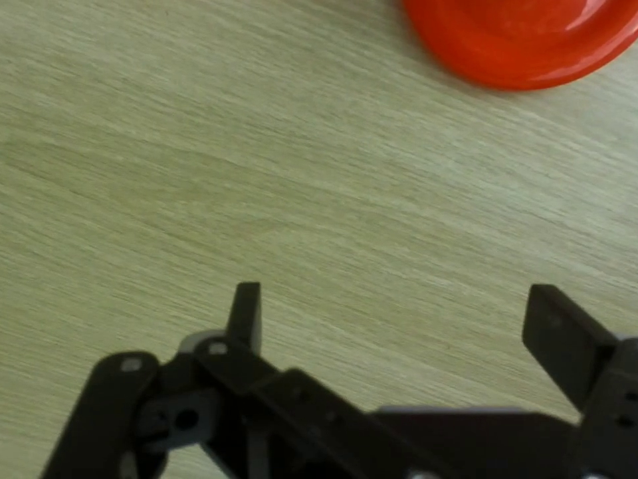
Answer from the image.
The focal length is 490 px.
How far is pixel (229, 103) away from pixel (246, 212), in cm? 6.1 cm
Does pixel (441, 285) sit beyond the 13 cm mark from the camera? yes
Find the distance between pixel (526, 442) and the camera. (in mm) 89 mm
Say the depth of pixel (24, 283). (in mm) 286 mm
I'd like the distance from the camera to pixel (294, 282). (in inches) 11.4 in
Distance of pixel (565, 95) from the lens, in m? 0.268 m
